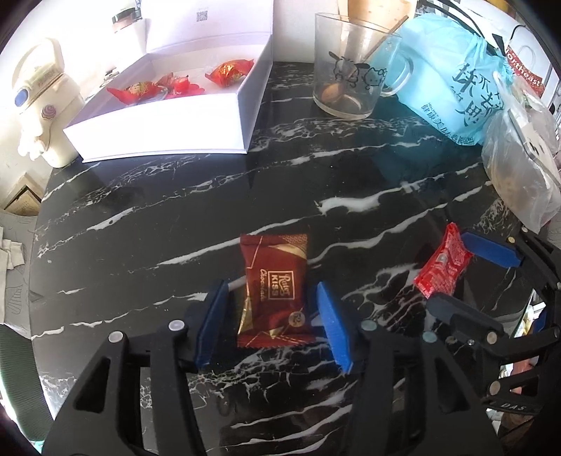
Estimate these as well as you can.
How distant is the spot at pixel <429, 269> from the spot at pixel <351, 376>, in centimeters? Close to 8.1 cm.
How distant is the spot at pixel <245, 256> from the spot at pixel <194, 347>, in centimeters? Close to 6.6 cm.
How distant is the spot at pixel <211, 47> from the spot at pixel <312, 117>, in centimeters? Close to 22.3 cm.
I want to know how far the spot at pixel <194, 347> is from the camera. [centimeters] Depth: 6.4 cm.
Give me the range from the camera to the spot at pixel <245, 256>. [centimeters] Approximately 12.4 cm.
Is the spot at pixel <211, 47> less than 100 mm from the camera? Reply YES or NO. NO.
